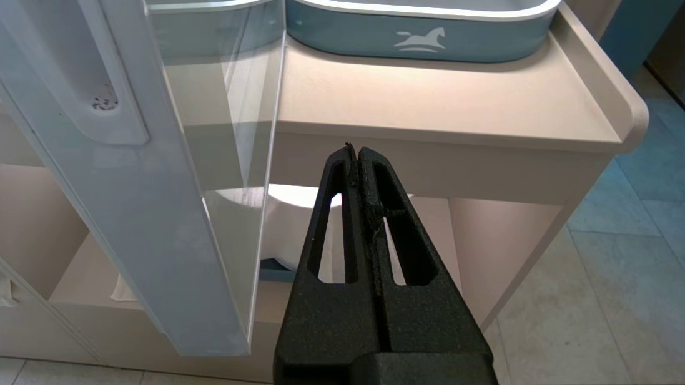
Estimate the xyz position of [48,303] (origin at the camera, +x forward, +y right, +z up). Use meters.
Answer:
(0.774, -0.580, -0.219)

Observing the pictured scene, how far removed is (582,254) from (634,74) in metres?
1.220

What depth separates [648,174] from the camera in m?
1.630

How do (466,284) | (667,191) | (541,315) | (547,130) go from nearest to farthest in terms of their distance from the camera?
(547,130) → (466,284) → (541,315) → (667,191)

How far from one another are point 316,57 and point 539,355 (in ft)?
3.599

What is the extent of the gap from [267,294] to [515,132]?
1.879 ft

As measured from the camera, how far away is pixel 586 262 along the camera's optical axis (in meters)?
1.370

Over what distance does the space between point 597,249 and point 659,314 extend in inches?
9.44

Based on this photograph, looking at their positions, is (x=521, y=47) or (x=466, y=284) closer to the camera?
(x=521, y=47)

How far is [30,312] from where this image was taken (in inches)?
31.85

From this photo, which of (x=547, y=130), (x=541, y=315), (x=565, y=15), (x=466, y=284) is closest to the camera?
(x=547, y=130)

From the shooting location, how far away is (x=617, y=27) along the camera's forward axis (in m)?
1.820

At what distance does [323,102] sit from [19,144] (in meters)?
0.341

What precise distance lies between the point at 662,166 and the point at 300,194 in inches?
66.51

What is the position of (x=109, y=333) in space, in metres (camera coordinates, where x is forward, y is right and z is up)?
(0.867, -0.509, -0.308)

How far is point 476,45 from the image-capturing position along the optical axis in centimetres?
45.5

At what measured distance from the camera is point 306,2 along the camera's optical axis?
0.443m

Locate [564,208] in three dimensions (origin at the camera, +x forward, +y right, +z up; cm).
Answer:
(48.4, 25.8, -1.9)

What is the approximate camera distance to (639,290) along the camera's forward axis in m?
1.323

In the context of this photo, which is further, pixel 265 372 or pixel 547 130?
pixel 265 372

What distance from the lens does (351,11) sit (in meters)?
0.435

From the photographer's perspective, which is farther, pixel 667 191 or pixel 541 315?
pixel 667 191

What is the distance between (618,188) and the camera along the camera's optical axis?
1.580 m
